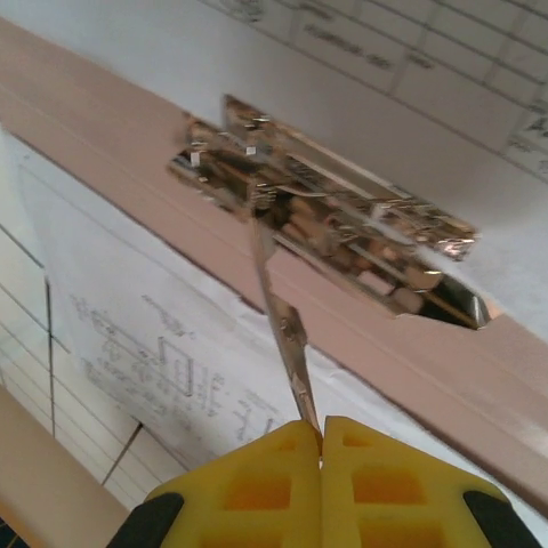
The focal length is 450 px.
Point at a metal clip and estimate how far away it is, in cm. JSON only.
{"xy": [349, 223], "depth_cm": 11.0}
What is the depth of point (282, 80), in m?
0.101
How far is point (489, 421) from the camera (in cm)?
12.6
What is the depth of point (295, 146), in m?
0.108
